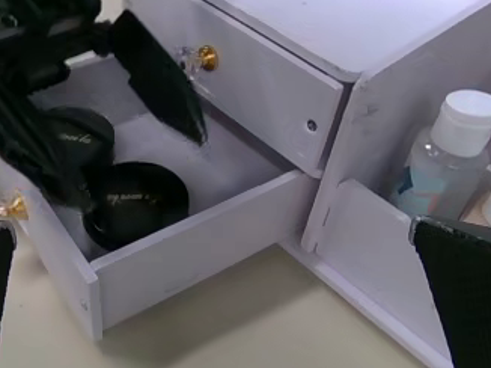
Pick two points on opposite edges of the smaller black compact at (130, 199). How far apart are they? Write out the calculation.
Physical size ≈ 5.0 cm
Opposite edges: (85, 220), (177, 179)
Size in pixels = √((177 − 85)² + (220 − 179)²) = 101 px
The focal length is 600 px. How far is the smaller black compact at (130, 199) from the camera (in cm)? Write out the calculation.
Depth = focal length × physical size ÷ size in pixels = 600 × 5.0 ÷ 101 = 29.7 cm
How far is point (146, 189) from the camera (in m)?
0.298
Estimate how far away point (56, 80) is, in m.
0.295
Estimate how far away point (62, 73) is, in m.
0.294
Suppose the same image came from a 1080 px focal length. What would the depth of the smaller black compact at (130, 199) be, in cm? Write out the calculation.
Depth = focal length × physical size ÷ size in pixels = 1080 × 5.0 ÷ 101 = 53.5 cm
